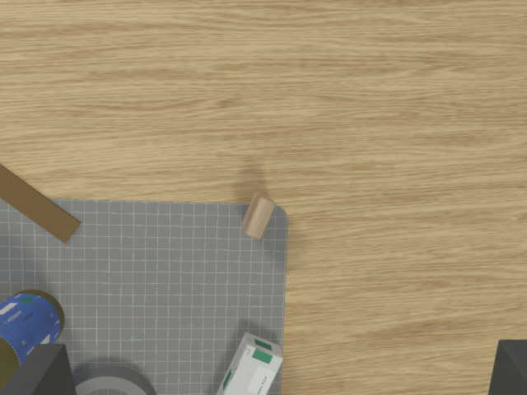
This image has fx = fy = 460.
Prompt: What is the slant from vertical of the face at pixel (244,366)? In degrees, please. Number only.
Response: 89

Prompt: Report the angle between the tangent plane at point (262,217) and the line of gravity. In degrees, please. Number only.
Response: 90

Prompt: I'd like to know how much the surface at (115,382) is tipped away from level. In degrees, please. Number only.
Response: 1

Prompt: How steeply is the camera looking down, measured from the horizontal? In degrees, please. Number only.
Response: 82

